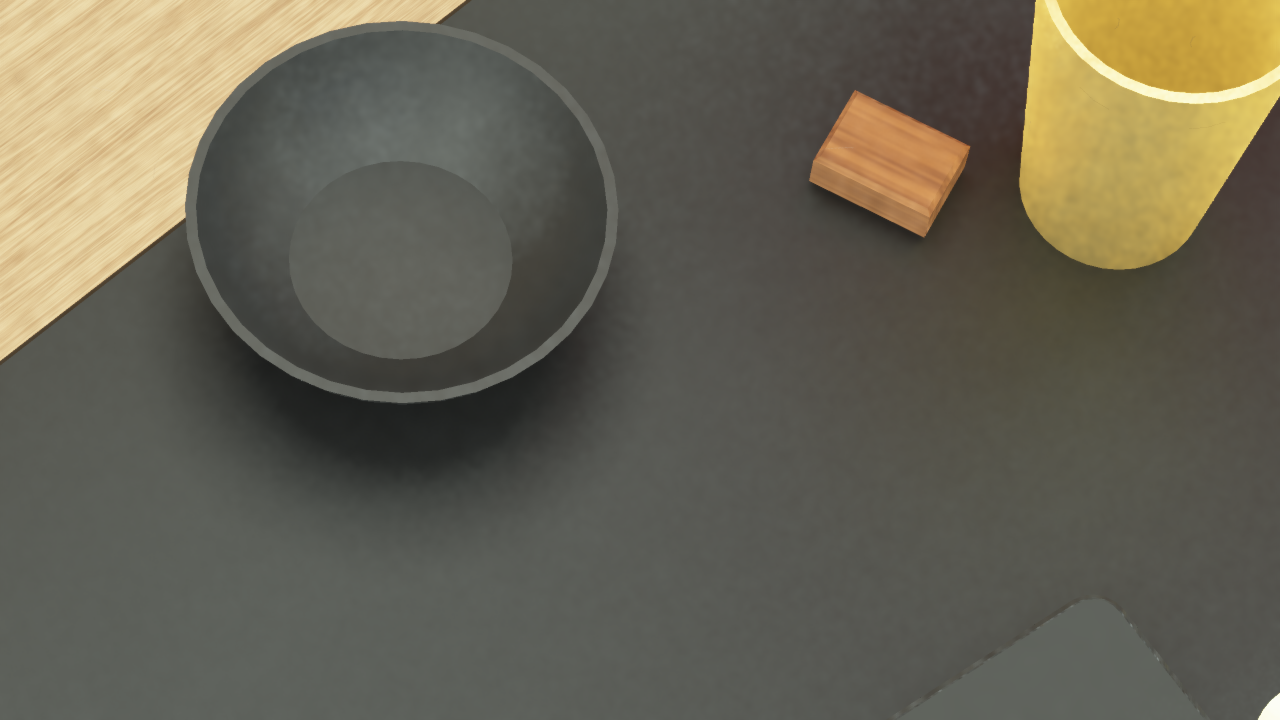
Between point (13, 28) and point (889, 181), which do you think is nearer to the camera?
point (889, 181)

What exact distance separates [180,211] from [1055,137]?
642 millimetres

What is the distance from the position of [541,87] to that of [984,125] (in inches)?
5.20

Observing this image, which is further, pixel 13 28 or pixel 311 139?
pixel 13 28

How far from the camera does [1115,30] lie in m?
1.175

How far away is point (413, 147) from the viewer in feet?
3.886

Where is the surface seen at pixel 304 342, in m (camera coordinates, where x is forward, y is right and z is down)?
(1.152, -0.091, -0.005)

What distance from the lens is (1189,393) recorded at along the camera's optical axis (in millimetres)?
1173

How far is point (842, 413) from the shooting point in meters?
1.164

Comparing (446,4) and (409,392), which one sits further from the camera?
(446,4)

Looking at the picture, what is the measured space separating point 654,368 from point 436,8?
60.8 cm

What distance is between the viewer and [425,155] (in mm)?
1185

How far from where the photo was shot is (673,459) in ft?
3.787

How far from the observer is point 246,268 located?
3.794ft

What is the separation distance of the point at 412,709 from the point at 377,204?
0.489ft

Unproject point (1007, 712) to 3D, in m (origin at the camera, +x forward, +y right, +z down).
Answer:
(1.119, 0.097, 0.093)

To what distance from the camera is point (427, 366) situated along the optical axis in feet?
3.787
